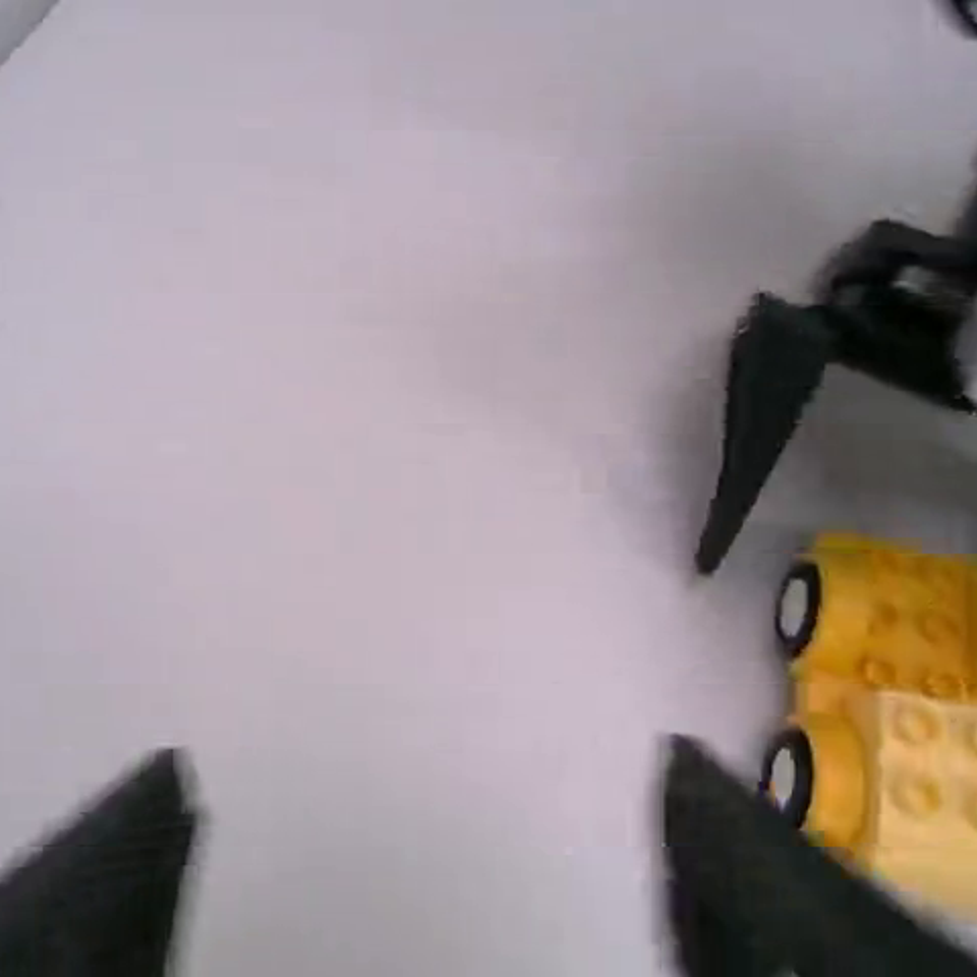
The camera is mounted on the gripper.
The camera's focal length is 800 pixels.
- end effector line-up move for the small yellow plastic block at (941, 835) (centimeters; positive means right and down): (12.2, 7.9)
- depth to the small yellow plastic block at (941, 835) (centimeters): 18.4
